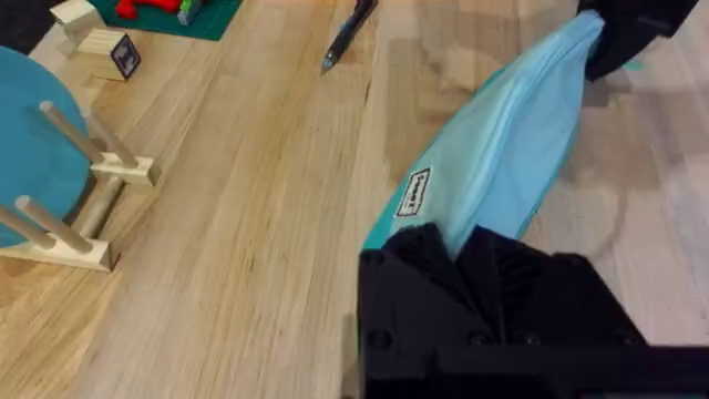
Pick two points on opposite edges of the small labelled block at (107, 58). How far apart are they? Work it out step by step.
Real size: about 4.0 cm
Opposite edges: (105, 78), (112, 31)
Size in pixels = sqrt((112 - 105)^2 + (78 - 31)^2) = 48 px
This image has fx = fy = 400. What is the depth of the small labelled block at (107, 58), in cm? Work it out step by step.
Depth = focal length * real size / size in pixels = 400 * 4.0 / 48 = 33.3 cm
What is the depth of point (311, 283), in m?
0.259
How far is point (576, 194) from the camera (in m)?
0.293
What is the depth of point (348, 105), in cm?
33.8
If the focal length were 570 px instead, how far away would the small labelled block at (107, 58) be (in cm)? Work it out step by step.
Depth = focal length * real size / size in pixels = 570 * 4.0 / 48 = 47.5 cm
